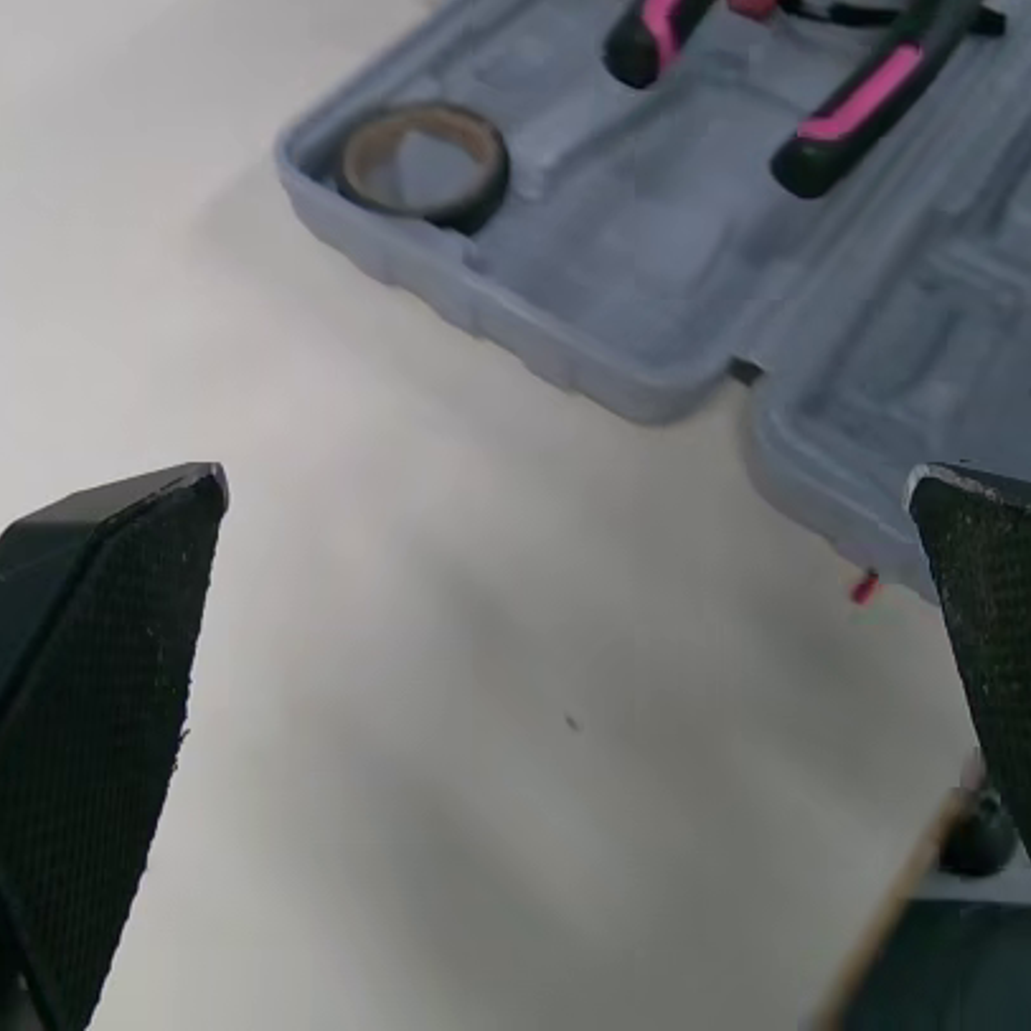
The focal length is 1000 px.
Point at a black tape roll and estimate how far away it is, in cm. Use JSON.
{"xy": [374, 140], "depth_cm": 25.5}
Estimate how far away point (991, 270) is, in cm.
23.3
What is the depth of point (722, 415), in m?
0.218
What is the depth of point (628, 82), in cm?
20.7
